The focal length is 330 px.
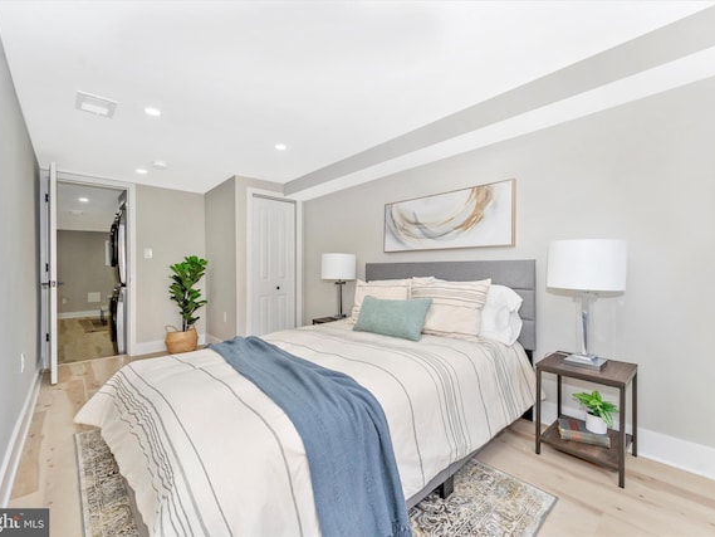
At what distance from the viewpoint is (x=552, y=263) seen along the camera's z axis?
200cm

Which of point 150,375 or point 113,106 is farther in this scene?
point 113,106

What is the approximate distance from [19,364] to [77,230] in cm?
694

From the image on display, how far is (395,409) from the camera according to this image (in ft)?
4.68

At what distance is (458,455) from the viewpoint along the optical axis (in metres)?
1.63

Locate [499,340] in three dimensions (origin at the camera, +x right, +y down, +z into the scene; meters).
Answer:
(1.00, 0.50, 2.31)

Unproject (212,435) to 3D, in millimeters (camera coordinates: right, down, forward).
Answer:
(-466, 541, 1082)

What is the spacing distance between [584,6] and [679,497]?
245cm

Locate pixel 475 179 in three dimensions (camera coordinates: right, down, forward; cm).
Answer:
(102, -77, 282)

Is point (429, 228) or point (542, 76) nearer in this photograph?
point (542, 76)

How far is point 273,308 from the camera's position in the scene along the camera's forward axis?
15.0 ft

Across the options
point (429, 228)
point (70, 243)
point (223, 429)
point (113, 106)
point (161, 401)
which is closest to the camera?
point (223, 429)

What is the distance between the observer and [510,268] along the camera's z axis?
2.55 meters

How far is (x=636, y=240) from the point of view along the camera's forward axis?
6.67ft

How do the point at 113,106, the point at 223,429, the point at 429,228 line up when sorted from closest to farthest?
the point at 223,429, the point at 113,106, the point at 429,228

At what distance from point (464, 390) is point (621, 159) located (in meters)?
1.79

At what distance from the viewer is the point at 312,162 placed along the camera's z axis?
147 inches

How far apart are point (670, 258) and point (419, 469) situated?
1.90m

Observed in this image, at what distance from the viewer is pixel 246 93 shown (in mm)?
2312

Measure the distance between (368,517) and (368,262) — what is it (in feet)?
9.24

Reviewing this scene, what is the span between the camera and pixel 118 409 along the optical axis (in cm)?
168

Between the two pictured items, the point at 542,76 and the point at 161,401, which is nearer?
the point at 161,401

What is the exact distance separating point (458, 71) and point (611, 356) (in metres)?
2.08
